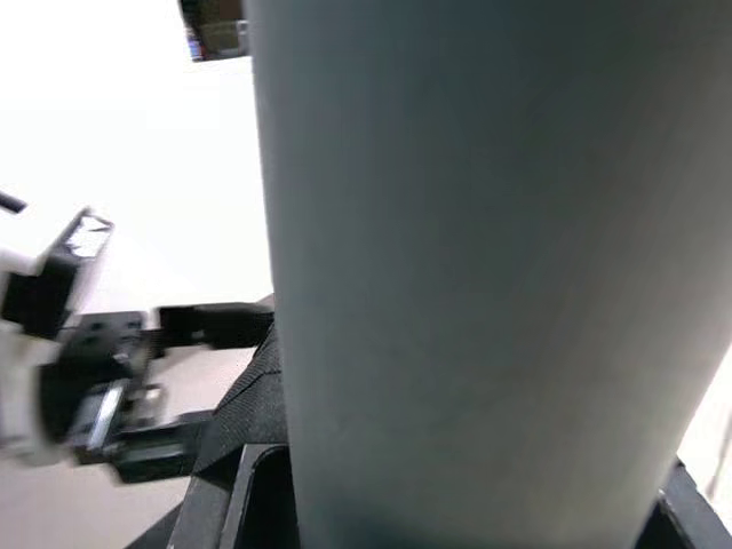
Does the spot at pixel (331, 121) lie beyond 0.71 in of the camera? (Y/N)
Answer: Y
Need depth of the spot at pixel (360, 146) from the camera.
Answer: About 1.7 in
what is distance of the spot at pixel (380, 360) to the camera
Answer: About 2.0 in
